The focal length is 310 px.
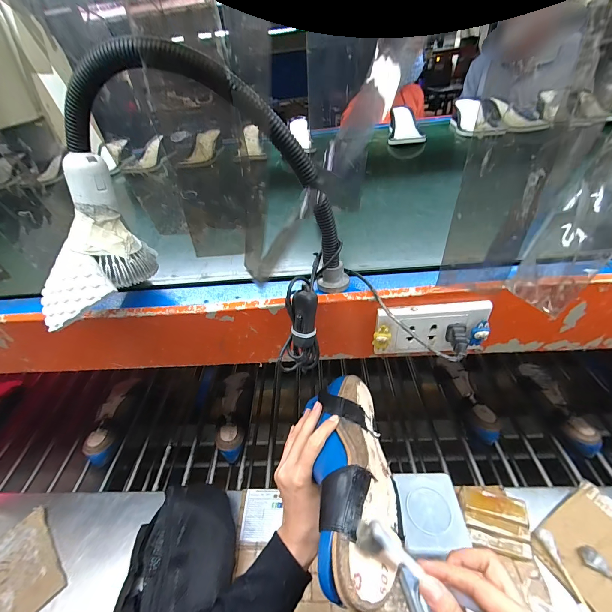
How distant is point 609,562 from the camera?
0.509 m

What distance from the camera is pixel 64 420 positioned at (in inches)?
33.99

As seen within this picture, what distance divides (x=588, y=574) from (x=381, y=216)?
650mm

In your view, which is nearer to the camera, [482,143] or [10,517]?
[482,143]

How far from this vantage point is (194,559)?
19.57 inches

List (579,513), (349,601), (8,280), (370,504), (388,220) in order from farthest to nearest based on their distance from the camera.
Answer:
(579,513) → (388,220) → (8,280) → (370,504) → (349,601)

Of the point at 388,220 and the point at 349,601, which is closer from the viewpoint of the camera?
the point at 349,601

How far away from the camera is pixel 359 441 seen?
33.5cm

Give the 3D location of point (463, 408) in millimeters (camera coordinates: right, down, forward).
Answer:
(371, 244, 749)

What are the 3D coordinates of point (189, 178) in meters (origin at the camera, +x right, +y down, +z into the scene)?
(-0.105, -0.115, 0.274)

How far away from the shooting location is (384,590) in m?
0.246

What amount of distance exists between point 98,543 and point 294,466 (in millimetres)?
535

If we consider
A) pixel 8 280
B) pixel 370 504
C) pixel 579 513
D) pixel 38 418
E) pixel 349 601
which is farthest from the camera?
pixel 38 418

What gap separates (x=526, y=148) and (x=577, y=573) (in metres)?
0.661

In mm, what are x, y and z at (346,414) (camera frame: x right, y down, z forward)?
(46, 128, 368)

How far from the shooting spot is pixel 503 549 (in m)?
0.524

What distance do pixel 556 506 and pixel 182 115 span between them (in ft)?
2.699

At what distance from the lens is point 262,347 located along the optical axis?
38.9cm

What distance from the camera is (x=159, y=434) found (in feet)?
2.835

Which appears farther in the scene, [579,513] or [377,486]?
[579,513]

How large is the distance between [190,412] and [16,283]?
34.53 inches

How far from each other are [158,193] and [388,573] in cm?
40.5

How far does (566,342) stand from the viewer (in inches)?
15.02
